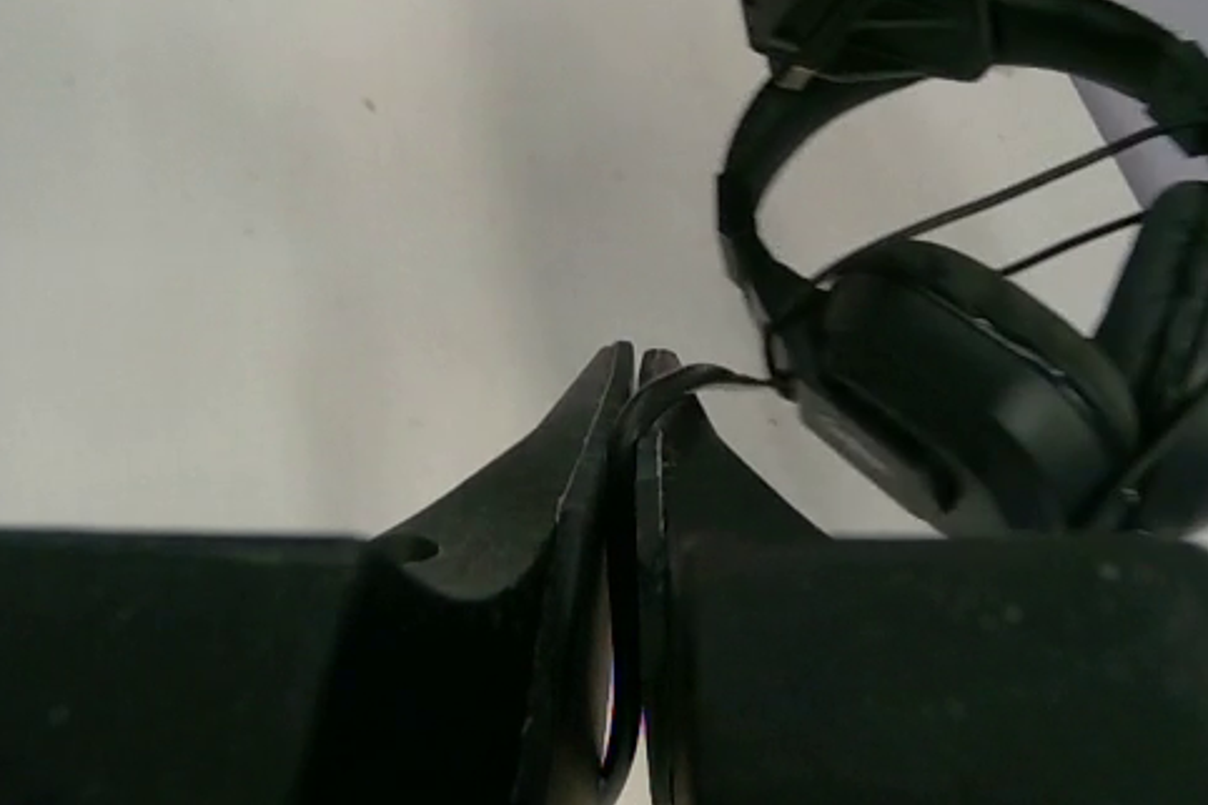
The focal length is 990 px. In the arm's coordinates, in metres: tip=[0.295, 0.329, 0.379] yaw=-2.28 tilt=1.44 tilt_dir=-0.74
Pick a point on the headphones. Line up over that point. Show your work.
Headphones: pixel (996, 422)
Spot straight below the gripper: (467, 690)
Gap right in the picture ≈ 0.105 m
Gap up in the picture ≈ 0.028 m
Picture right, in the arm's axes = (cos(yaw), sin(yaw)) = (cos(-2.28), sin(-2.28)) = (-0.651, -0.759)
Picture up, in the arm's axes = (-sin(yaw), cos(yaw)) = (0.759, -0.651)
Move = gap right · picture right + gap up · picture up = 0.105 · (-0.651, -0.759) + 0.028 · (0.759, -0.651) = (-0.047, -0.098) m
Goal = tip + move = (0.295, 0.329) + (-0.047, -0.098) = (0.248, 0.231) m
Length of the move = √((-0.047)² + (-0.098)²) = 0.109 m
Already lined up (within 0.02 m)? 0.109 ≥ 0.02, so no
